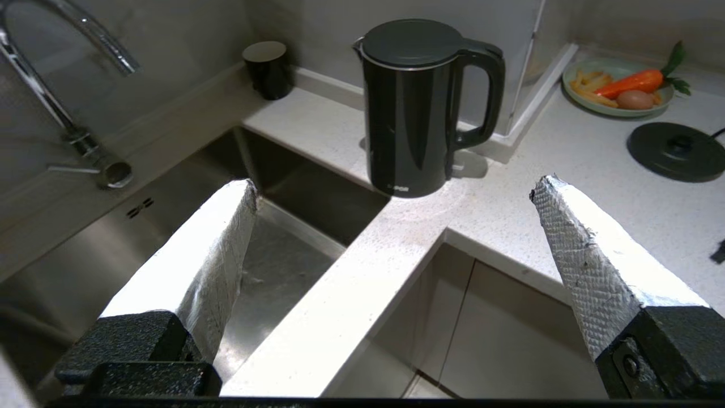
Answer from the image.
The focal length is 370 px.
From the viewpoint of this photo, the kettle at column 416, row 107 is 19 in away.
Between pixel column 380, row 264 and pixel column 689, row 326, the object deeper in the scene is pixel column 380, row 264.
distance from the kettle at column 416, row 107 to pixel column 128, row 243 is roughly 23 in
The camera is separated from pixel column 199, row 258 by 3 in.
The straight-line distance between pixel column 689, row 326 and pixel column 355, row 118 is 28 in.
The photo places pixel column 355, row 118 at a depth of 29 in.
